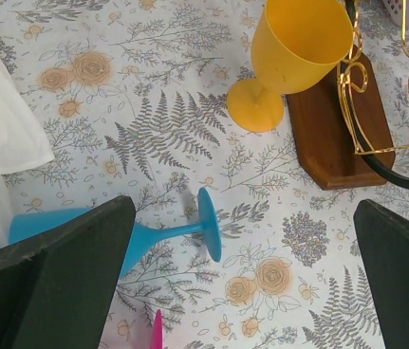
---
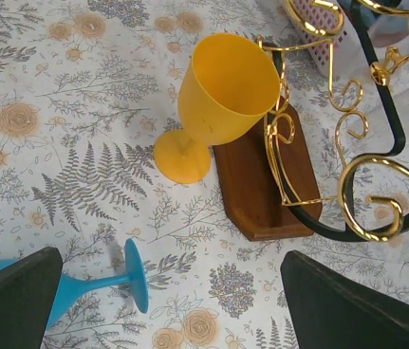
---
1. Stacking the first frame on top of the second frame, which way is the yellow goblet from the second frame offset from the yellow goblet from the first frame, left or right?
Left.
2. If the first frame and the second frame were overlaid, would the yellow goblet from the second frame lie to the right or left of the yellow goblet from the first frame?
Left.
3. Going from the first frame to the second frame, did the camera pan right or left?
Right.
